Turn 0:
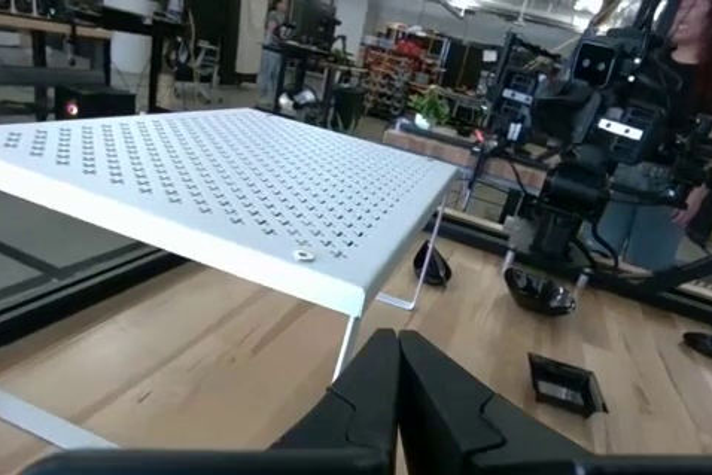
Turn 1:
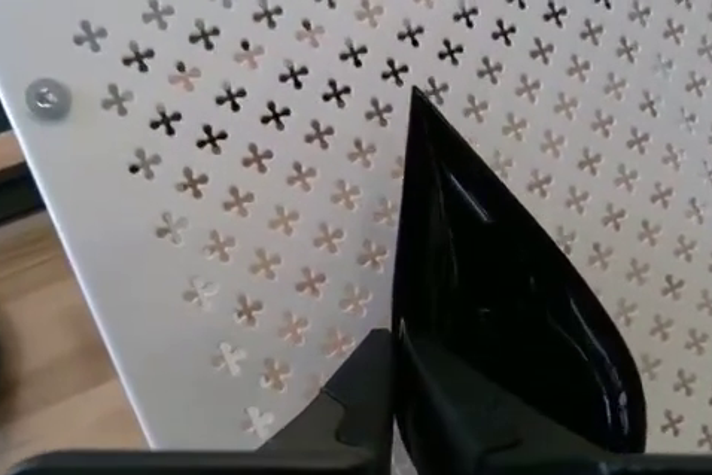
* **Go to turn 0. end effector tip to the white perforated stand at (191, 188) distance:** 6.8 in
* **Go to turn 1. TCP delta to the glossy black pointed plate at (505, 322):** right 0.9 in, up 0.3 in, forward 0.1 in
